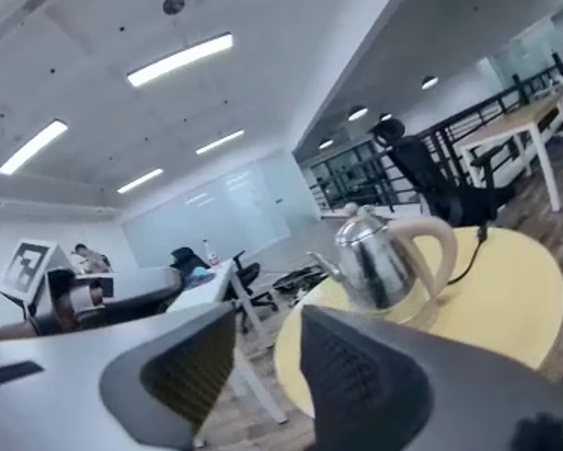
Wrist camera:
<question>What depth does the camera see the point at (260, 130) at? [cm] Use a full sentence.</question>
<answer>The distance between the lens and the point at (260, 130) is 580.9 centimeters.</answer>
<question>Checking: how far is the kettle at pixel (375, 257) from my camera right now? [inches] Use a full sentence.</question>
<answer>In camera coordinates, the kettle at pixel (375, 257) has a depth of 14.0 inches.</answer>
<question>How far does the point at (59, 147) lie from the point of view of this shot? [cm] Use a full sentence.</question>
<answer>The point at (59, 147) appears at a camera distance of 308.3 centimeters.</answer>
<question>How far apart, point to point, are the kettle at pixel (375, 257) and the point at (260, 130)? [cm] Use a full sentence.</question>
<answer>The segment joining the kettle at pixel (375, 257) and the point at (260, 130) has a length of 609.8 centimeters.</answer>
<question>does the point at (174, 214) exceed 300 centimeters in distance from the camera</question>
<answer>Yes</answer>
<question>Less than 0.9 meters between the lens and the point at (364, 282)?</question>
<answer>Yes</answer>
